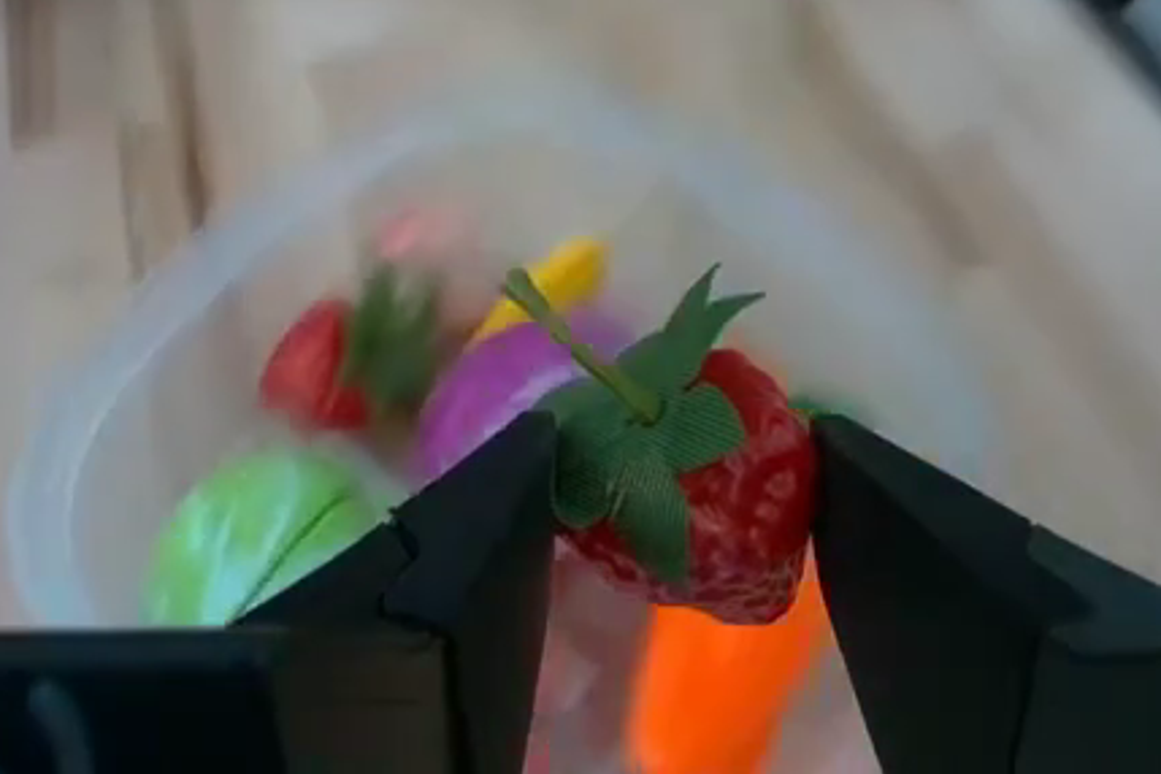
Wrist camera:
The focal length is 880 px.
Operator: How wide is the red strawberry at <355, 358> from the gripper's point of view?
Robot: Roughly 46 millimeters.
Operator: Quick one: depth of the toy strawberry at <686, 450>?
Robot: Roughly 97 millimeters.
